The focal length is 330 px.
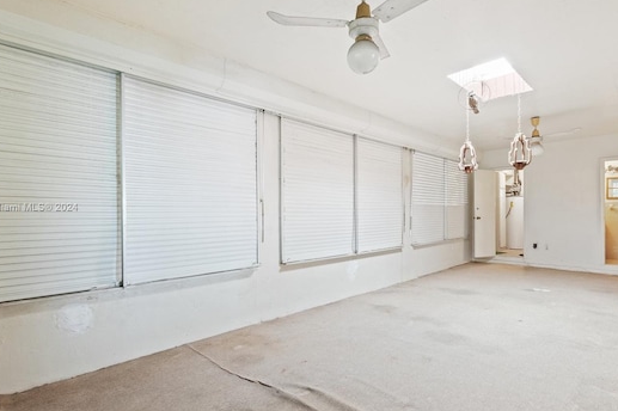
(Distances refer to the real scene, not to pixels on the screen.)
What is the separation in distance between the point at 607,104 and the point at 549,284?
106 inches

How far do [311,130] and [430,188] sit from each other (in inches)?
128

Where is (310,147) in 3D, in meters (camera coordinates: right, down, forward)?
(0.01, -0.70, 4.02)

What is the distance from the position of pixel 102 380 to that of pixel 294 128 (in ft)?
9.59

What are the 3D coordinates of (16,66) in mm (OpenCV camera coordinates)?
(-1947, -926, 2193)

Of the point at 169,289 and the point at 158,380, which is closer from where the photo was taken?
the point at 158,380

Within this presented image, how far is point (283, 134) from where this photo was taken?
3.73m

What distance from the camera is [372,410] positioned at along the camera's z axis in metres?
1.92

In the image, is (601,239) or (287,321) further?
(601,239)

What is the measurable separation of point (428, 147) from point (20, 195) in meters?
5.74

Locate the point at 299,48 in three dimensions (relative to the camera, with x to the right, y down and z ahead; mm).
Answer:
(-84, -1374, 2900)

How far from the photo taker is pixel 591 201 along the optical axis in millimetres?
6249

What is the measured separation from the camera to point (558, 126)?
546cm

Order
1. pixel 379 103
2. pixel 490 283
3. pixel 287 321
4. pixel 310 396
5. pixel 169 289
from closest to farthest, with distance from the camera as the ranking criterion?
pixel 310 396 → pixel 169 289 → pixel 287 321 → pixel 379 103 → pixel 490 283

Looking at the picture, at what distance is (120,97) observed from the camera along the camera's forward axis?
2.59 metres

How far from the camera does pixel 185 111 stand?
9.71 feet

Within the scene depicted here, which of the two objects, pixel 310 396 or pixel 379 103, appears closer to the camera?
pixel 310 396

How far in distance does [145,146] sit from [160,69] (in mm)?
651

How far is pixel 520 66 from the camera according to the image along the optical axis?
10.6ft

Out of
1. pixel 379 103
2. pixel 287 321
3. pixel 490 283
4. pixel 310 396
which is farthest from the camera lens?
pixel 490 283

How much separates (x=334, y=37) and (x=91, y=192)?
7.35 ft

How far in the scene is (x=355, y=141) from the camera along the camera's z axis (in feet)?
15.3

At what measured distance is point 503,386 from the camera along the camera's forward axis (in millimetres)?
2176
